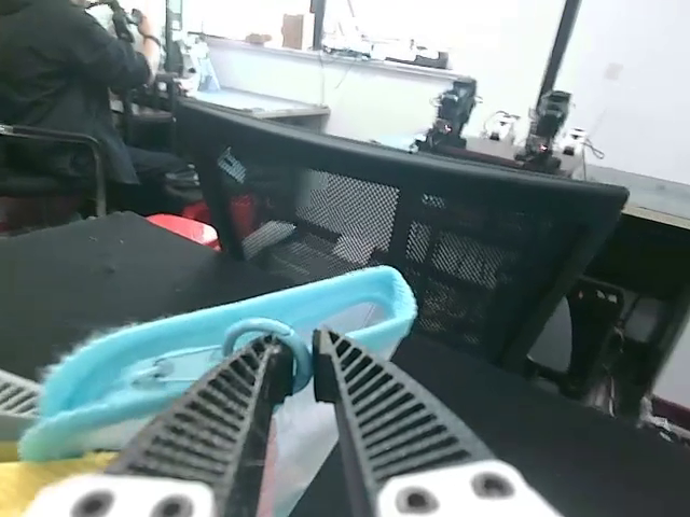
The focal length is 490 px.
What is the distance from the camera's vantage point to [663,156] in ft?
4.710

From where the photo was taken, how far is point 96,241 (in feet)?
2.111

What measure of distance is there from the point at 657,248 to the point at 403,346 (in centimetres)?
99.9

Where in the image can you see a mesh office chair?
(452, 248)

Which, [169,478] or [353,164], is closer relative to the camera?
[169,478]

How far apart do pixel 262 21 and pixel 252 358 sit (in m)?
2.312

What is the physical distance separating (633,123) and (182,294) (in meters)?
1.460

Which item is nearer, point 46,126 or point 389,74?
point 46,126

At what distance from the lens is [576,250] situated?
0.454 metres

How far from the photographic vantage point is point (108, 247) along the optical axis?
2.080 ft

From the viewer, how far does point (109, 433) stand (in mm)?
150

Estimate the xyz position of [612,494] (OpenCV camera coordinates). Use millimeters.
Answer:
(199, 176, 356)

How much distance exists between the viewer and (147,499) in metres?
0.073

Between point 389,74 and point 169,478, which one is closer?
point 169,478

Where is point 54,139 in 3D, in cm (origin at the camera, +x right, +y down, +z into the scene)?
(-83.5, -33.3, 144.4)

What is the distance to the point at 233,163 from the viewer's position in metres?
0.562

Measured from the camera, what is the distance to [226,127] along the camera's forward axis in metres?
0.537

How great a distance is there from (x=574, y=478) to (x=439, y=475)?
0.355m
